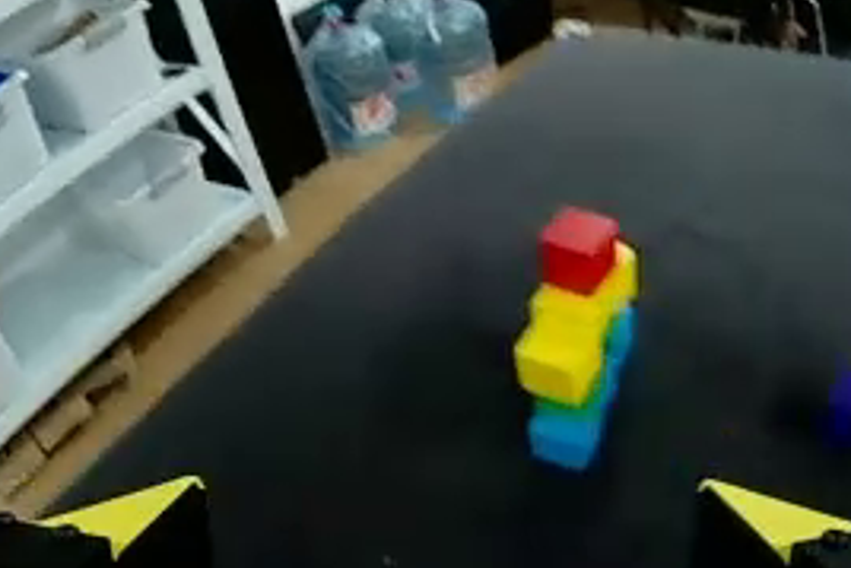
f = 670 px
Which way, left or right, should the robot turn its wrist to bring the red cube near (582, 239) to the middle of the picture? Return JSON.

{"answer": "right"}

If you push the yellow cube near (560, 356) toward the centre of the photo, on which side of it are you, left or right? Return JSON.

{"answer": "right"}

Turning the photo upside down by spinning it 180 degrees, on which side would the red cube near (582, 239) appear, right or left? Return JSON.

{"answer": "left"}

